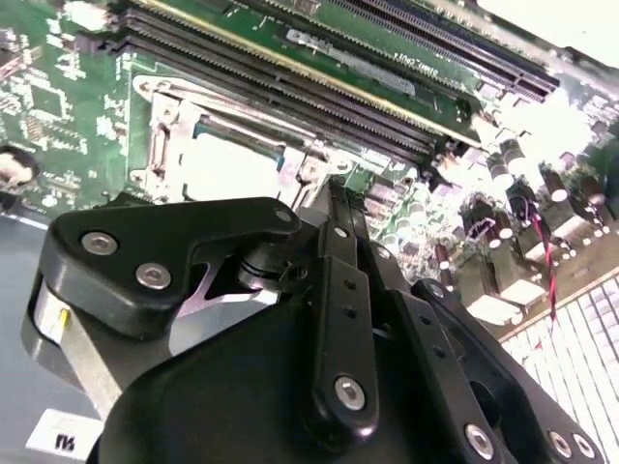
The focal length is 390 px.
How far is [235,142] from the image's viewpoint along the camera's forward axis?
0.17 metres

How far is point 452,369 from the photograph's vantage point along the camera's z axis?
0.08 meters

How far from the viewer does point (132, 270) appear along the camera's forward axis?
71 mm

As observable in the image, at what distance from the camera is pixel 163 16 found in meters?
0.14

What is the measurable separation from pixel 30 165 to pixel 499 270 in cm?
25.5

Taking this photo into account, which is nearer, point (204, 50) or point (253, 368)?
point (253, 368)

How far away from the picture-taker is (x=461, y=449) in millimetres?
60

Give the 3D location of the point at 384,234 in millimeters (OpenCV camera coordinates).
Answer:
(42, 2, 210)

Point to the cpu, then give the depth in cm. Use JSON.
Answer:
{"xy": [227, 167], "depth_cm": 18.2}

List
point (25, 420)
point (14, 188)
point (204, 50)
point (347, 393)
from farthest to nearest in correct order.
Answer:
1. point (14, 188)
2. point (25, 420)
3. point (204, 50)
4. point (347, 393)

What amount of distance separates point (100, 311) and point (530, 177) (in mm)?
177

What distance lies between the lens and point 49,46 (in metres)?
0.16

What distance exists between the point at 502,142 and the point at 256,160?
0.11 metres

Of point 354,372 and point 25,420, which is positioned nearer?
point 354,372

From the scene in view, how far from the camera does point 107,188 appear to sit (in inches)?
8.47

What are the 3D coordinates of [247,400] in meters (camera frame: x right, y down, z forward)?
(-0.010, 0.027, 0.061)

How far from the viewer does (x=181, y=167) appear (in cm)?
18.7

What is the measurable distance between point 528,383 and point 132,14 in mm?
173
